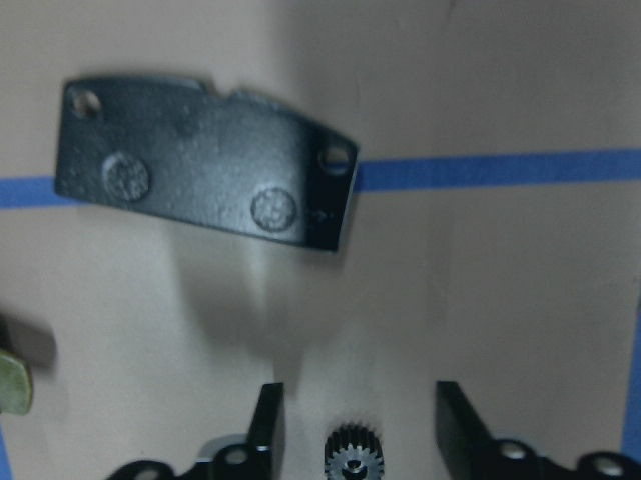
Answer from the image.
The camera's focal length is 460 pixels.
the point at <443, 77> depth from viewpoint - 0.144 metres
the point at <76, 367> z-depth - 0.166 metres
measured depth of the point at <215, 220> - 0.145 metres
